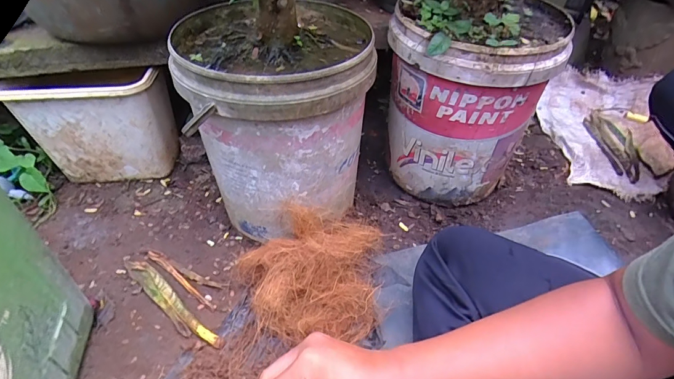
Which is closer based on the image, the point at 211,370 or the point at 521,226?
the point at 211,370

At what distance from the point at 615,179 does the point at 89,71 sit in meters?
1.16

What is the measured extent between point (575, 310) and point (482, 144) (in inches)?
14.40

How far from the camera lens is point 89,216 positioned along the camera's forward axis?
0.78 m

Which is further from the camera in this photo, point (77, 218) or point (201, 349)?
point (77, 218)

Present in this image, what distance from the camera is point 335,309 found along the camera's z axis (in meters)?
0.55

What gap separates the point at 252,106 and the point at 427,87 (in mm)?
298

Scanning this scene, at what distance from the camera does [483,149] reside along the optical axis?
26.34 inches

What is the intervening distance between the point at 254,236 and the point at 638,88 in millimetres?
1132

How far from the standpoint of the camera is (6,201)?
440 mm

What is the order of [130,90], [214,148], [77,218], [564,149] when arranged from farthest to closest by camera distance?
[564,149]
[77,218]
[130,90]
[214,148]

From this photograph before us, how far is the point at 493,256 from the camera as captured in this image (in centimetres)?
48.1

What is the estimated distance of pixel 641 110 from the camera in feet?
3.29

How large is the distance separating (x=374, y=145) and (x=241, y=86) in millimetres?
537

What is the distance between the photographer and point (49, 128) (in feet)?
2.39

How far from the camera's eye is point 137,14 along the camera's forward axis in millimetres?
616

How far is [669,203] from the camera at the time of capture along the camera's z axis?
2.564ft

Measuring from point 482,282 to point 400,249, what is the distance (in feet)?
0.87

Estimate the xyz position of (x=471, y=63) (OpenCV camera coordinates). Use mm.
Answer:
(201, -188, 543)

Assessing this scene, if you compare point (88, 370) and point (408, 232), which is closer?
point (88, 370)

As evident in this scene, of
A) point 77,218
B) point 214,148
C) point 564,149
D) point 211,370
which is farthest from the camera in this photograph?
point 564,149

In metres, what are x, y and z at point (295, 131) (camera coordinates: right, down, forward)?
(-0.057, -0.081, 0.523)

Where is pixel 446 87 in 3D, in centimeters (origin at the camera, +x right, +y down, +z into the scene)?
(17.6, -16.4, 58.7)
